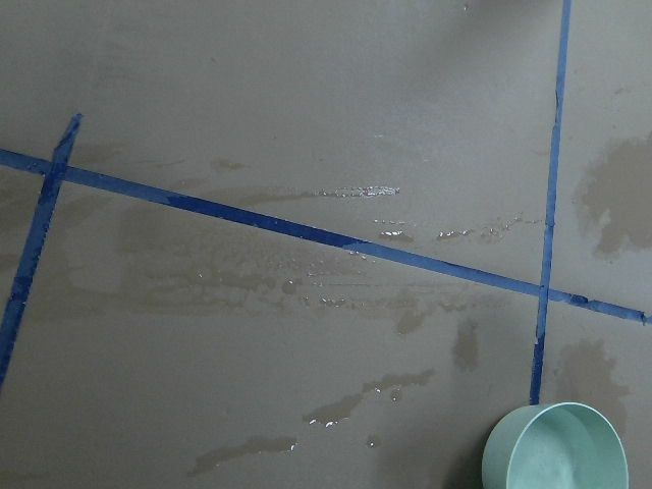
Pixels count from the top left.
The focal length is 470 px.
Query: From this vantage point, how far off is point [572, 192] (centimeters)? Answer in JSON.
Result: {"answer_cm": 44.6}
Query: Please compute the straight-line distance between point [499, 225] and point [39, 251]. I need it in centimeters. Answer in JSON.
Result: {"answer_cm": 35.1}
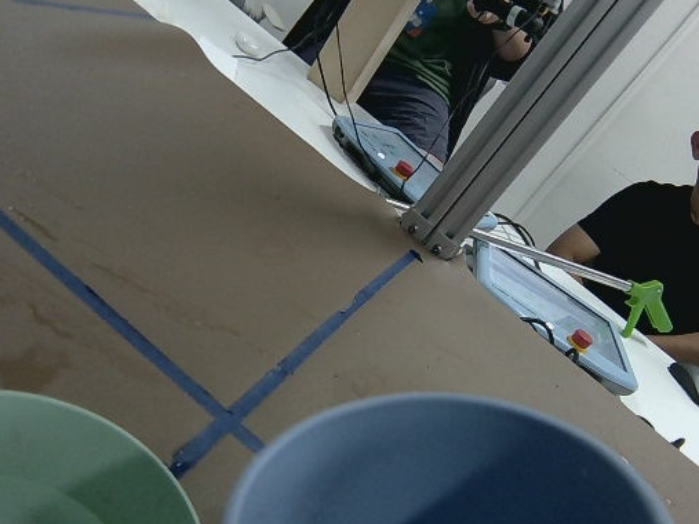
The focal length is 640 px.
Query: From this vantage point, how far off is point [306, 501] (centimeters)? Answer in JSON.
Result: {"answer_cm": 19.1}
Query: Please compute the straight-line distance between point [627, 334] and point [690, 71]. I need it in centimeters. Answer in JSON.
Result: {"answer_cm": 146.9}
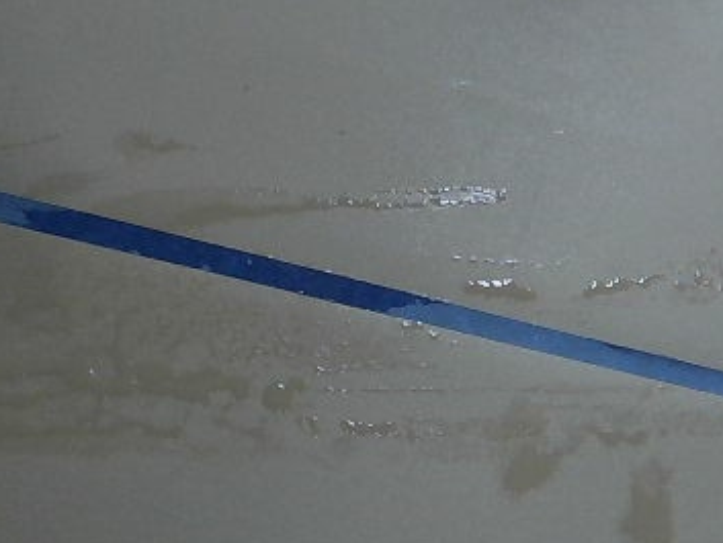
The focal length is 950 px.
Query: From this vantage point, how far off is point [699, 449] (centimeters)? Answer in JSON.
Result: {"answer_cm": 38.4}
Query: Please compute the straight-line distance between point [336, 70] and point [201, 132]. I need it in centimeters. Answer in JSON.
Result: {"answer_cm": 5.8}
